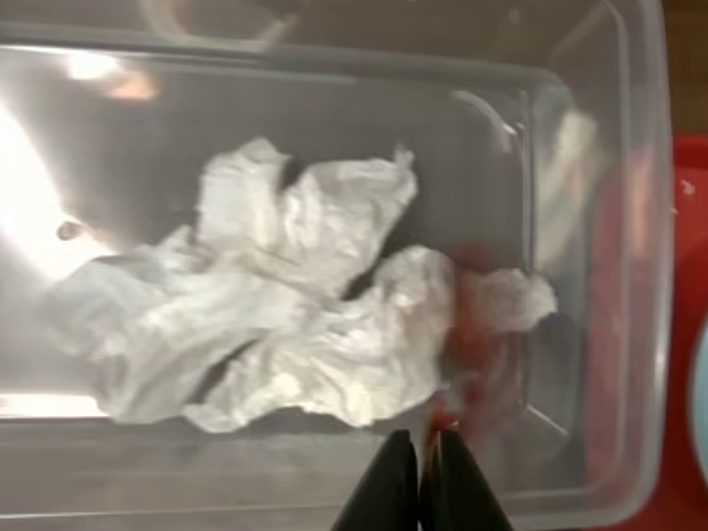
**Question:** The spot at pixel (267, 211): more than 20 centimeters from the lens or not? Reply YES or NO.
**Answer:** YES.

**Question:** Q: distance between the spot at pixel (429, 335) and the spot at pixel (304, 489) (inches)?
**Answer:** Close to 3.7 inches.

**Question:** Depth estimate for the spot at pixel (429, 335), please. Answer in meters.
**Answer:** The camera is 0.255 meters from the spot at pixel (429, 335).

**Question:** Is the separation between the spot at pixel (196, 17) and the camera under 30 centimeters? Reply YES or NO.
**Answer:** YES.

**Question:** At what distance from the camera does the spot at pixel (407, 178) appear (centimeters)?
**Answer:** I'd say 26.9 centimeters.

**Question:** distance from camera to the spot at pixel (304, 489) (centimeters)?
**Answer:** That's 28.1 centimeters.

